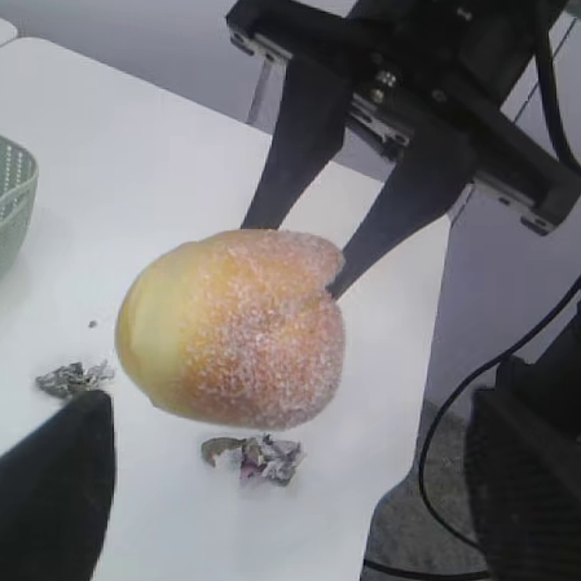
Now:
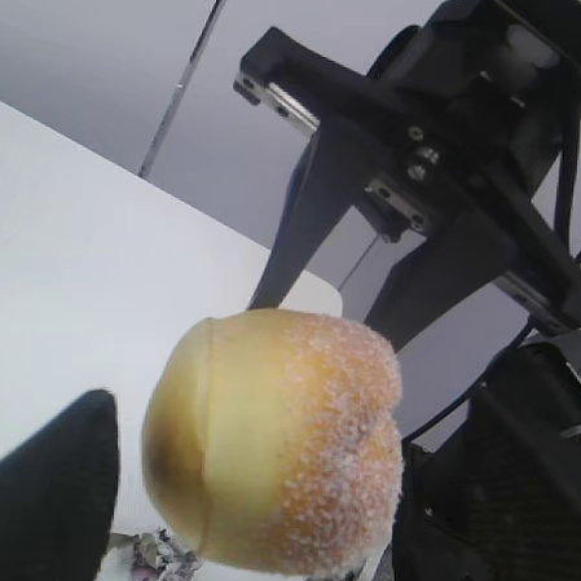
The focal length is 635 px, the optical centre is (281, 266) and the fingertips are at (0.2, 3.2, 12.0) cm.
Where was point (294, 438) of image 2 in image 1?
[194, 317]
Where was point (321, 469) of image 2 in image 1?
[218, 339]
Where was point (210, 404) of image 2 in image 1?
[139, 299]
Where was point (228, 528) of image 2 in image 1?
[154, 382]
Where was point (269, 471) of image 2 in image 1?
[174, 341]
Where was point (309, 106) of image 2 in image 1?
[290, 49]
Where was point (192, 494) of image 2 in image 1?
[133, 362]
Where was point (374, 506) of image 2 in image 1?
[286, 371]
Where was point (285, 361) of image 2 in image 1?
[199, 264]
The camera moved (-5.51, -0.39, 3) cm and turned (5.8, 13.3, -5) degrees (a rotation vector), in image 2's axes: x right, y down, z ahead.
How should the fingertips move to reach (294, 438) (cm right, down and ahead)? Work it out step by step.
Same point in image 1: (194, 317)
Lens distortion: small
With the camera's turn undone = (194, 317) rotated by (-5.8, -13.3, 5) degrees = (26, 373)
Parallax in x = 26 - 294 = -268 px
Pixels from centre = 26 - 281 = -255 px
Depth = (focal length * move right - pixels from centre * move ahead) / parallax = (635 * (-5.51) - (-255) * 3) / (-268) = (-3498.85 - (-765)) / (-268) = -2733.85 / (-268) = 10.2 cm
Right of the camera = (x - centre x) * depth / focal length = (294 - 281) * 10.2 / 635 = 0.2 cm
Down from the camera = (y - centre y) * depth / focal length = (438 - 266) * 10.2 / 635 = 2.8 cm
From the fingertips = (right, down, depth) - fingertips = (0.2, 2.8, 10.2) - (0.2, 3.2, 12.0) = (0.0, -0.4, -1.8) cm
Between the fingers? maybe
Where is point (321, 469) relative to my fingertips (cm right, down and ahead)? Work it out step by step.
Same point in image 1: (218, 339)
Lens distortion: small
With the camera's turn undone = (218, 339) rotated by (-5.8, -13.3, 5) degrees = (51, 398)
Parallax in x = 51 - 321 = -270 px
Pixels from centre = 51 - 281 = -230 px
Depth = (focal length * move right - pixels from centre * move ahead) / parallax = (635 * (-5.51) - (-230) * 3) / (-270) = (-3498.85 - (-690)) / (-270) = -2808.85 / (-270) = 10.4 cm
Right of the camera = (x - centre x) * depth / focal length = (321 - 281) * 10.4 / 635 = 0.7 cm
Down from the camera = (y - centre y) * depth / focal length = (469 - 266) * 10.4 / 635 = 3.3 cm
From the fingertips = (right, down, depth) - fingertips = (0.7, 3.3, 10.4) - (0.2, 3.2, 12.0) = (0.5, 0.1, -1.6) cm
Between the fingers? yes
